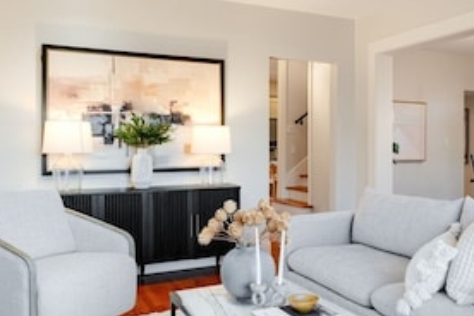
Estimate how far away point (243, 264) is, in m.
2.301
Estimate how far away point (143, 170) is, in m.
4.344
